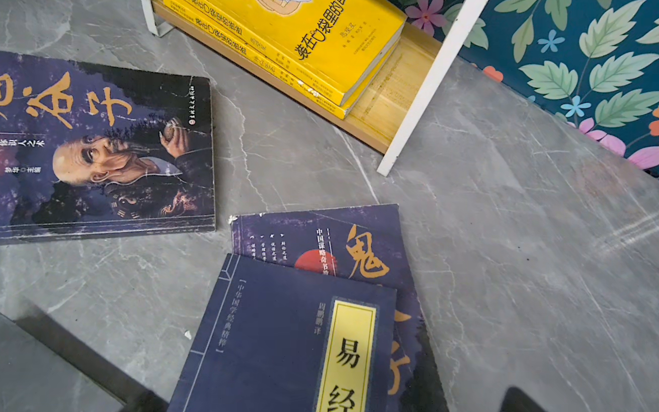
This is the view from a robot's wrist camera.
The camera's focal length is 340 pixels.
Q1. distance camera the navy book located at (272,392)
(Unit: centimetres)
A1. 21.0 centimetres.

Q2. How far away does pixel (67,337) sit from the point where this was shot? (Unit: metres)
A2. 0.226 metres.

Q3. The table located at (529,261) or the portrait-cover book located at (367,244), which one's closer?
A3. The portrait-cover book.

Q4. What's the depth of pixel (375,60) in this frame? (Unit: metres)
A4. 0.342 metres.

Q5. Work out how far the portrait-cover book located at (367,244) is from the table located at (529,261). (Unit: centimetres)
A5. 18.8 centimetres.

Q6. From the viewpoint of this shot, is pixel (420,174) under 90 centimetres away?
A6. Yes.

